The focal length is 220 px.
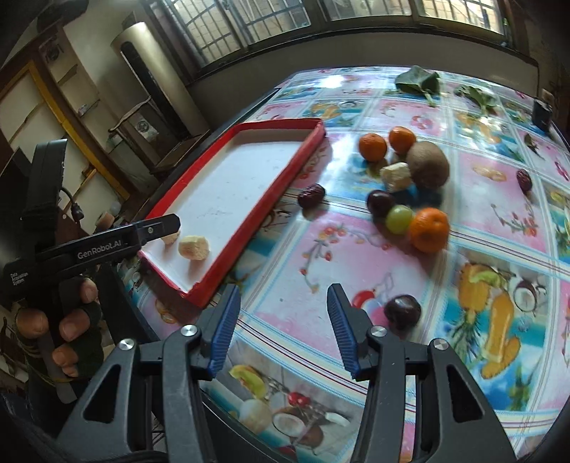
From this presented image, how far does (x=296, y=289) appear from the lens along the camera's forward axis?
0.183m

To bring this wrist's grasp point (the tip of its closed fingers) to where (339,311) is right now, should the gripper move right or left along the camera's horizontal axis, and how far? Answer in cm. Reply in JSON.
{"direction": "right", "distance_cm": 2.4}

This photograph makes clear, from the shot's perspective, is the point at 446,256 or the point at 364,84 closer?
the point at 446,256

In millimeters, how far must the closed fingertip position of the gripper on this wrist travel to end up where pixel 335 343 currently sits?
59

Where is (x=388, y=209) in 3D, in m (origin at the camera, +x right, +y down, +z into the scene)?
(0.094, -0.022, 0.177)

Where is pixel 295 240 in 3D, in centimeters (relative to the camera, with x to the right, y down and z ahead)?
(1.3, 0.5, 21.4)

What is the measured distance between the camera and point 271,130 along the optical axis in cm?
35.8

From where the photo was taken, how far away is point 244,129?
1.284 feet

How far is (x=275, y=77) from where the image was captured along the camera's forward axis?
49.83 inches

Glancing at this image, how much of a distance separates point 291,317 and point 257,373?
54 millimetres

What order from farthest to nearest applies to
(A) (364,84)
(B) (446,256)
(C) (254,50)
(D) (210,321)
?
(C) (254,50) → (A) (364,84) → (B) (446,256) → (D) (210,321)

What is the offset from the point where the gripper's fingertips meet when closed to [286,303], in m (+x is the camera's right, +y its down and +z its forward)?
(0.003, 0.021, 0.048)

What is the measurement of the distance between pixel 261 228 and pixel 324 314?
0.119 meters

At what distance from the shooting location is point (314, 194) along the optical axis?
0.221 m

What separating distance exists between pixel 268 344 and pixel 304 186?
180 mm

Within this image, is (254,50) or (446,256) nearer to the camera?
(446,256)

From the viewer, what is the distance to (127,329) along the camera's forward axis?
206 millimetres

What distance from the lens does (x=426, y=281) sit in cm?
14.3

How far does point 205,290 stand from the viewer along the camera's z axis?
0.190 meters

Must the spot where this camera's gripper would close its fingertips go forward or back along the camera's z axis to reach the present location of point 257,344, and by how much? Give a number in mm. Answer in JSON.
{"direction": "forward", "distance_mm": 33}

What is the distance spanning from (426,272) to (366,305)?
0.057m

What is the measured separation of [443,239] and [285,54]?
1523 millimetres

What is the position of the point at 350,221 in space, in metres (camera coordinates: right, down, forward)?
(0.065, -0.013, 0.204)

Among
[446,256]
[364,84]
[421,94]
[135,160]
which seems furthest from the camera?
[135,160]

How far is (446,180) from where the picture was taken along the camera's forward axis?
0.164 metres

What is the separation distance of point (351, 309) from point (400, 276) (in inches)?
3.56
